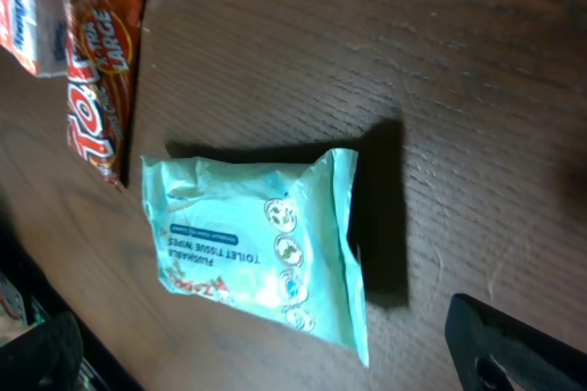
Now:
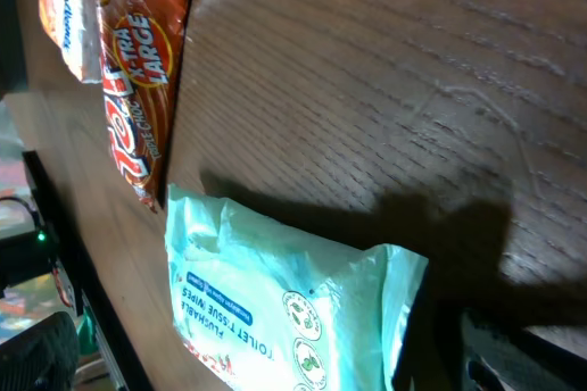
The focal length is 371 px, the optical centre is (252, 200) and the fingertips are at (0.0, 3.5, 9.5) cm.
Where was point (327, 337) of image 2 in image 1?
[301, 224]
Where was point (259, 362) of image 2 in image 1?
[248, 269]
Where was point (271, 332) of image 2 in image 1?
[255, 241]
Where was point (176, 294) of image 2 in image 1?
[162, 246]
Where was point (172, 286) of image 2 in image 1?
[157, 241]
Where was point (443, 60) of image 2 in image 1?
[350, 29]
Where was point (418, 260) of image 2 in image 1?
[352, 154]
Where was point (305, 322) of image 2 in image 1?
[283, 219]
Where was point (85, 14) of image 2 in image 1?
[38, 11]
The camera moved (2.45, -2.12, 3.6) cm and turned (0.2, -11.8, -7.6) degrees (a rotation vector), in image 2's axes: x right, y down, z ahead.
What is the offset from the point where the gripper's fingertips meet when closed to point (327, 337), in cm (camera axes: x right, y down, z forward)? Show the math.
In image 1: (301, 224)
Lens distortion: small
Corrected for the turn = (301, 224) rotated by (-0.2, 11.8, 7.6) degrees = (378, 238)
Shift in y = 238 - 337 = -99 px
Pixels from centre = 238 - 200 = 38 px
Depth = (focal length · move down - pixels from centre · move ahead) / shift = (371 · (-2.12) - 38 · 3.6) / (-99) = (-786.52 - 136.8) / (-99) = -923.32 / (-99) = 9.3 cm
Right of the camera = (x - centre x) · depth / focal length = (327 - 252) · 9.3 / 371 = 1.9 cm
Down from the camera = (y - centre y) · depth / focal length = (337 - 200) · 9.3 / 371 = 3.4 cm
From the fingertips = (right, down, depth) - fingertips = (1.9, 3.4, 9.3) - (0.0, 3.5, 9.5) = (1.9, -0.1, -0.2) cm
Would the fingertips close on that exact spot? yes
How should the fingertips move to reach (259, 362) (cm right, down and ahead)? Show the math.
In image 1: (248, 269)
Lens distortion: small
Corrected for the turn = (248, 269) rotated by (-0.2, 11.8, 7.6) degrees = (316, 275)
Shift in y = 275 - 362 = -87 px
Pixels from centre = 275 - 200 = 75 px
Depth = (focal length · move down - pixels from centre · move ahead) / shift = (371 · (-2.12) - 75 · 3.6) / (-87) = (-786.52 - 270) / (-87) = -1056.52 / (-87) = 12.1 cm
Right of the camera = (x - centre x) · depth / focal length = (259 - 252) · 12.1 / 371 = 0.2 cm
Down from the camera = (y - centre y) · depth / focal length = (362 - 200) · 12.1 / 371 = 5.3 cm
From the fingertips = (right, down, depth) - fingertips = (0.2, 5.3, 12.1) - (0.0, 3.5, 9.5) = (0.2, 1.8, 2.6) cm
Would the fingertips close on that exact spot? no
